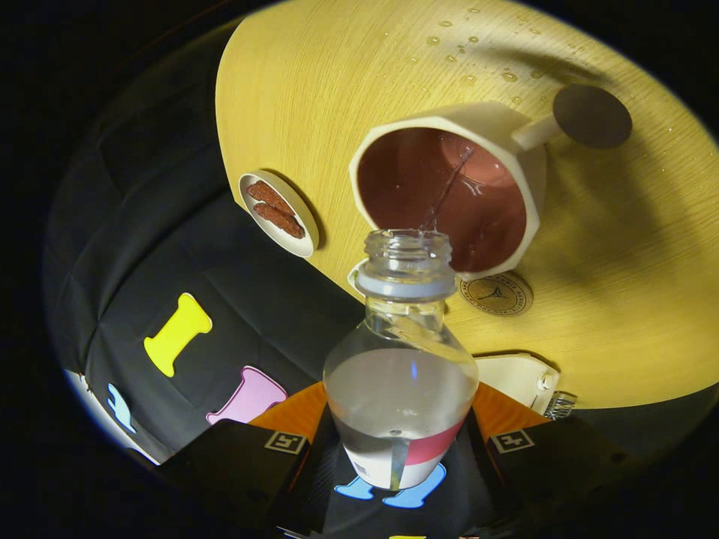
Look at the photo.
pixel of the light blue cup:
no light blue cup in view
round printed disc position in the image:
(496, 293)
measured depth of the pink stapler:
not in frame
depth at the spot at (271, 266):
69.6 cm
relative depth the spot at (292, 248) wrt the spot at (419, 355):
42.3 cm
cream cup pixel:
(452, 187)
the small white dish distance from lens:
41.9 cm
